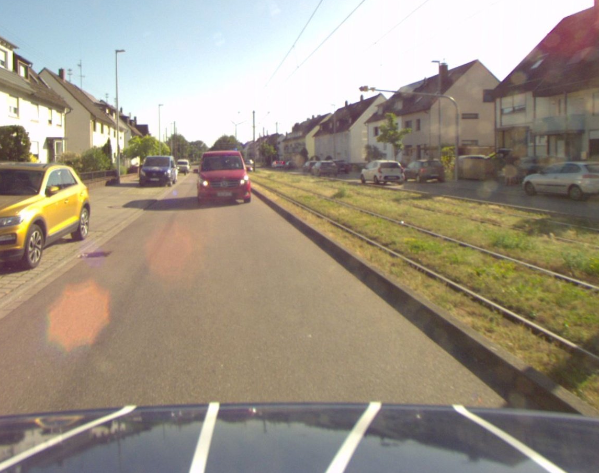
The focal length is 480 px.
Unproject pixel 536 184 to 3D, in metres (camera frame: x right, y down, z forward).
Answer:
(9.30, -2.29, 21.39)

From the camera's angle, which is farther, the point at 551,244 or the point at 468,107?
the point at 468,107

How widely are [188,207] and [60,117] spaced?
24789mm

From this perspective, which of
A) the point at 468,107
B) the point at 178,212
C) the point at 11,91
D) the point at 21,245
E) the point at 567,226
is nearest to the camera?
the point at 21,245

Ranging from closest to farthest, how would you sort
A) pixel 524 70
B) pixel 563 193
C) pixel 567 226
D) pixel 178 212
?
pixel 567 226, pixel 178 212, pixel 563 193, pixel 524 70

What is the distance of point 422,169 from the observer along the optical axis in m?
31.1

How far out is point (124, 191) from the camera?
75.1 feet

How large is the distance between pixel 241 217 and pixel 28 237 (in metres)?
7.14

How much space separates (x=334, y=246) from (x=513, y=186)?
68.1 feet

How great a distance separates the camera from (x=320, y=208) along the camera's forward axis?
1526 cm

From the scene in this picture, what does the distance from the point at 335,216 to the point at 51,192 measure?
7.46 metres

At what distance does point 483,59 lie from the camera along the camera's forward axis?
5069cm

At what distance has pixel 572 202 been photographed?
757 inches

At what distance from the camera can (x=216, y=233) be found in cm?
1085

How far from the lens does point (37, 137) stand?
29.6 m

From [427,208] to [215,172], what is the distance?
7363 mm

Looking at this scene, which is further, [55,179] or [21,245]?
[55,179]

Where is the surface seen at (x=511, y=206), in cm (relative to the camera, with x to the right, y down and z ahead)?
(655, -111, 1687)

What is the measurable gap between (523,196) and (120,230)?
1713 cm

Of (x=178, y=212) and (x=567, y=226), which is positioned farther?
(x=178, y=212)

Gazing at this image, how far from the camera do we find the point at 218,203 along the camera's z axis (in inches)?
695

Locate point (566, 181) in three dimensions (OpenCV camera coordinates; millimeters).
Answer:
(9689, -2250, 19874)

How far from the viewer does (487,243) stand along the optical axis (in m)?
9.55
